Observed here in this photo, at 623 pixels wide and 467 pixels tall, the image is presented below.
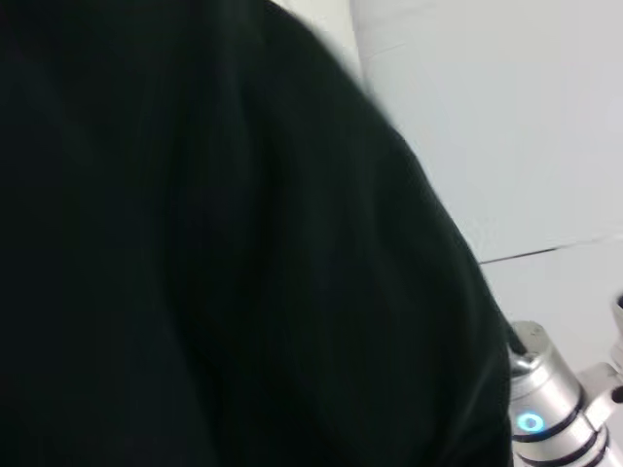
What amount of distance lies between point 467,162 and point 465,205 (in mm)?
54

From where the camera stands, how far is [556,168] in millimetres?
712

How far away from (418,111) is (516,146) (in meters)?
0.131

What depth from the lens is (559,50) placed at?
0.725 meters

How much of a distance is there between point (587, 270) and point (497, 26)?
321 mm

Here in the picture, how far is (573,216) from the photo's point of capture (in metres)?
0.701

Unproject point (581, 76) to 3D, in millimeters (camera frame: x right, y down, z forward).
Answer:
(330, -192, 714)

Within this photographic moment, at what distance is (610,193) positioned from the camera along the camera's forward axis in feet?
2.270

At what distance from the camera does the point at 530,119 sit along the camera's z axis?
727 mm

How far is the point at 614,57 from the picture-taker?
2.313 feet

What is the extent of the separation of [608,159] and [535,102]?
10.7 centimetres

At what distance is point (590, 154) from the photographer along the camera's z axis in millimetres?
703

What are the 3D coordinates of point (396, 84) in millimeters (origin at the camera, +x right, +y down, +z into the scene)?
(121, -203, 786)

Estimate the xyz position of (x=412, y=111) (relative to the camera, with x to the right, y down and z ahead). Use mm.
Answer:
(140, -164, 775)

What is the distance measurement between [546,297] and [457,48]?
33.2cm

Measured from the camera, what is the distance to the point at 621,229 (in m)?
0.685

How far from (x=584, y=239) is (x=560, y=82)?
19.3cm

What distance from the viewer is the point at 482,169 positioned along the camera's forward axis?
73.9 cm
